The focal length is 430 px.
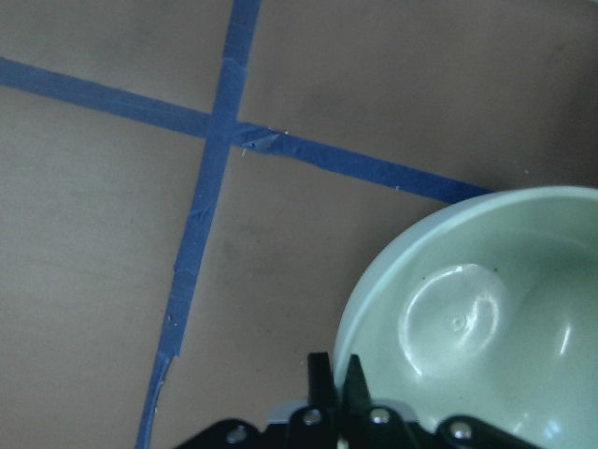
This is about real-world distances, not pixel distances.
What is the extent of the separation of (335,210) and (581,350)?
0.11m

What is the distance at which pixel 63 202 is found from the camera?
0.588ft

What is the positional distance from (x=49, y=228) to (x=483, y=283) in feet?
0.60

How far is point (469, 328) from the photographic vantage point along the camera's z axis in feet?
0.61

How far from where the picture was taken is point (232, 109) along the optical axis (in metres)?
0.17

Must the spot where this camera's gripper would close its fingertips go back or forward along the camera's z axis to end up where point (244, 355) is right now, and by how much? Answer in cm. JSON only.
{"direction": "forward", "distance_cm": 3.9}

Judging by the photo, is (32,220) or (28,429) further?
(28,429)

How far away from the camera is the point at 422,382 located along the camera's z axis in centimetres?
19.1

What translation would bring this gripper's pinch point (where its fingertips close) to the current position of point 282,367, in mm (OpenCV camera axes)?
(-20, 8, 41)

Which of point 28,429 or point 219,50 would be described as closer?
point 219,50

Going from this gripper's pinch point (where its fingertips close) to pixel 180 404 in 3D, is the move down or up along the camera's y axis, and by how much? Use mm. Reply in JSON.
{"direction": "down", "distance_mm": 27}

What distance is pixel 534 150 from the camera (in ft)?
0.60

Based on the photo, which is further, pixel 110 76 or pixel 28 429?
pixel 28 429

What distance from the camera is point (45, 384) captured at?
0.650ft

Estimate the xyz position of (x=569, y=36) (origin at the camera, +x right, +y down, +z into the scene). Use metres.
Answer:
(0.107, -0.075, 0.172)

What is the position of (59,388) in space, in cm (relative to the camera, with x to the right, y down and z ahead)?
(-11.1, 7.5, 19.9)

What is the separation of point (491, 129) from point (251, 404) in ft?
0.53

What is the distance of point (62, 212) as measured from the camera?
18.0 cm

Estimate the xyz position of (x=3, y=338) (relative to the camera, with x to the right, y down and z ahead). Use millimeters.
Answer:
(-132, 50, 192)

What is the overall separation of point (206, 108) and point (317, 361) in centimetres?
10.5

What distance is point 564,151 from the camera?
0.18 m

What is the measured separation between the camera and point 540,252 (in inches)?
6.64

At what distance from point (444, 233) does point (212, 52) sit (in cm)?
11.2

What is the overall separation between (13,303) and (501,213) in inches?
7.99

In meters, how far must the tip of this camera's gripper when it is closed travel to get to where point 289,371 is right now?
0.05
